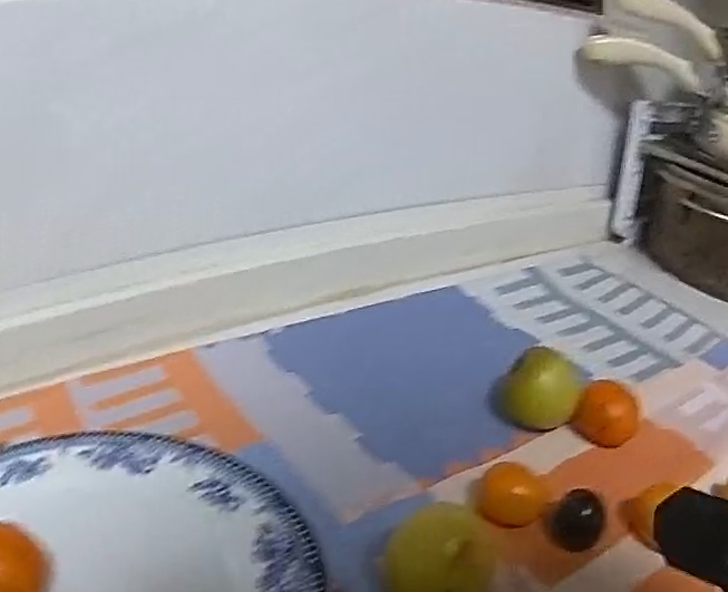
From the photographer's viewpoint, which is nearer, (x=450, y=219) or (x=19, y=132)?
(x=19, y=132)

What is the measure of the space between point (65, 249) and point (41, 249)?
1.6 cm

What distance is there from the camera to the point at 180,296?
1.497 feet

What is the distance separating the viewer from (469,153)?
23.50 inches

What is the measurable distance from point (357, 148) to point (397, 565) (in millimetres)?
343

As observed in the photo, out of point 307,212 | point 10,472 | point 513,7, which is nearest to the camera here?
point 10,472

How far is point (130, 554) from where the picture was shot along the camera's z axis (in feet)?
0.91

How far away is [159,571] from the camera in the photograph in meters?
0.27

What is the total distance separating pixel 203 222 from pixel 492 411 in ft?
0.76

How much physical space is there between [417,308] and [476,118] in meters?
0.18

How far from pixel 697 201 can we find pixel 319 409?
461 millimetres

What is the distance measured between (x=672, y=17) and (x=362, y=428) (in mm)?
498

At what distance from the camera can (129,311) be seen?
0.43 metres

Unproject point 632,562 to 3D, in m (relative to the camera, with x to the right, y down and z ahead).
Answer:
(0.139, 0.124, 0.305)

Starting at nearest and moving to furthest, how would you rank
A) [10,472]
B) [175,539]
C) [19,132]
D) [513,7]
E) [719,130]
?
[175,539], [10,472], [19,132], [513,7], [719,130]

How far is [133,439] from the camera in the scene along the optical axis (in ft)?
1.12

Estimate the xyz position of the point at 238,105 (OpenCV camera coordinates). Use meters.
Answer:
(-0.080, -0.130, 0.446)

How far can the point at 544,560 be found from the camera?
303mm

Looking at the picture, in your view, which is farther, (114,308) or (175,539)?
(114,308)

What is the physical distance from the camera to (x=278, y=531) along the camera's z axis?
0.957 feet

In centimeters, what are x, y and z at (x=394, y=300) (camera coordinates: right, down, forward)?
(2.4, 0.3, 54.4)

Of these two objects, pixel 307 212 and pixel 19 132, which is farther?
pixel 307 212

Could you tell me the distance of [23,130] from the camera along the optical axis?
1.190ft
